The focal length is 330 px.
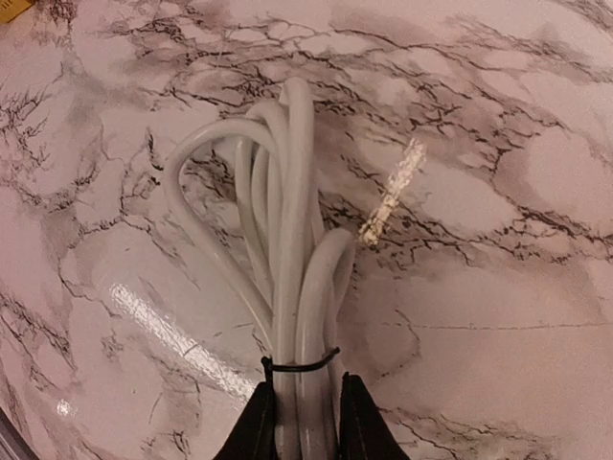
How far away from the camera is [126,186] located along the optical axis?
15.5 cm

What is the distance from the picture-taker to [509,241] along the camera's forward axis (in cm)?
12.0

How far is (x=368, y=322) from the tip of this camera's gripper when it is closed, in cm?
4.5

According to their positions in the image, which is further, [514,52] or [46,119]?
[46,119]

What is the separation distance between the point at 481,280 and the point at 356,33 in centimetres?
12.9

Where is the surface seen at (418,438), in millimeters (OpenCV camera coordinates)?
(52, 91, 117)

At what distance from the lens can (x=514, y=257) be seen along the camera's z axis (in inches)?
4.69

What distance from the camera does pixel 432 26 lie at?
0.137 metres

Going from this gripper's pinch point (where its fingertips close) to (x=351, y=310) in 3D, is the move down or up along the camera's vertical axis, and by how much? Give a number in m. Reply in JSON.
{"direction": "up", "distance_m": 0.018}

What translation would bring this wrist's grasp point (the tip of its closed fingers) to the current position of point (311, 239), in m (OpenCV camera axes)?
(0.003, -0.049, 0.000)

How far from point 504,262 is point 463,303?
0.025 meters

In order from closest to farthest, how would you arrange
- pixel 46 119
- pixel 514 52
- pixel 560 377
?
pixel 560 377, pixel 514 52, pixel 46 119

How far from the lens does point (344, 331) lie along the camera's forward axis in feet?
0.422

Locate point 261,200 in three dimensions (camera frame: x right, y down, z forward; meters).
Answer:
(-0.014, -0.010, 0.125)

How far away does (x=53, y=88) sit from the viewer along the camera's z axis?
18.0 centimetres

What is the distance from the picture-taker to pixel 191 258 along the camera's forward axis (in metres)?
0.144

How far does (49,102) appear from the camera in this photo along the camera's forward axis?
179 millimetres

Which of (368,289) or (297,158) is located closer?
(297,158)

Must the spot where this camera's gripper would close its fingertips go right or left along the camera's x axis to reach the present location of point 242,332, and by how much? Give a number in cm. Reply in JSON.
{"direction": "left", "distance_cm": 2.5}

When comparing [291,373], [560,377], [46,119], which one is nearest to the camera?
[291,373]

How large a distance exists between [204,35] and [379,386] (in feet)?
0.643

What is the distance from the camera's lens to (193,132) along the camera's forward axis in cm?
14.0

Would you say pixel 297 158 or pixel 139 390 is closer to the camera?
pixel 297 158

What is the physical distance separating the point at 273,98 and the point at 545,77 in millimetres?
140

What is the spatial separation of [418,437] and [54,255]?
21.6cm

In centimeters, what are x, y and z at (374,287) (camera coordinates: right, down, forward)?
(3.1, 2.4, 12.9)

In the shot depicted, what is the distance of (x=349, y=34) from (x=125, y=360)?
199 millimetres
